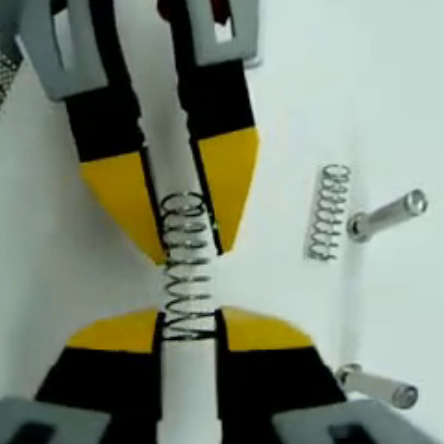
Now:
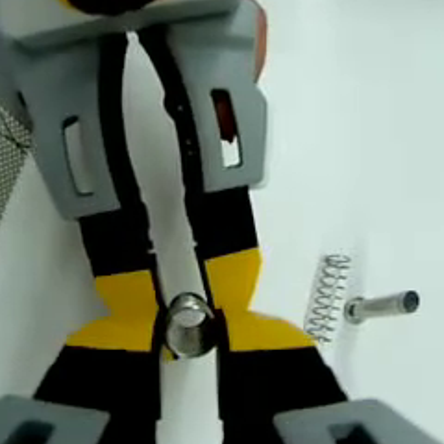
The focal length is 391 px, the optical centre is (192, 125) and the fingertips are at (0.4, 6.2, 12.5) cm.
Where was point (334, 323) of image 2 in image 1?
[337, 238]
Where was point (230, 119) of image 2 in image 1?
out of view
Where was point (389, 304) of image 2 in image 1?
[394, 208]
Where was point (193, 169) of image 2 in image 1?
[184, 44]
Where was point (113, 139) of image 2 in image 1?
[102, 20]
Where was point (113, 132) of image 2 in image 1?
[102, 15]
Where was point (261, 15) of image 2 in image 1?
out of view
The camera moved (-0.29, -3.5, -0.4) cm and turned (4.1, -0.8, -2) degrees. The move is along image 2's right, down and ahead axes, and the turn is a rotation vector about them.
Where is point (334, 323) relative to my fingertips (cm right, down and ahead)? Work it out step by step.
In image 1: (337, 238)
Lens distortion: too large to triangulate
Estimated depth ≈ 19.2 cm
Right of the camera ≈ 8.1 cm
Down from the camera ≈ 11.3 cm
From the fingertips = (right, down, depth) − fingertips = (8.1, 11.3, 19.2) − (0.4, 6.2, 12.5) = (7.7, 5.1, 6.7) cm
Between the fingers? no
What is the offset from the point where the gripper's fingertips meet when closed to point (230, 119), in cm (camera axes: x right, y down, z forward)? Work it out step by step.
In image 1: out of view, so can't triangulate
Estimated depth ≈ 13.1 cm
Right of the camera = (x − centre x) × depth / focal length = (230 − 192) × 13.1 / 391 = 1.3 cm
Down from the camera = (y − centre y) × depth / focal length = (119 − 125) × 13.1 / 391 = -0.2 cm
From the fingertips = (right, down, depth) − fingertips = (1.3, -0.2, 13.1) − (0.4, 6.2, 12.5) = (0.9, -6.4, 0.6) cm
Between the fingers? no
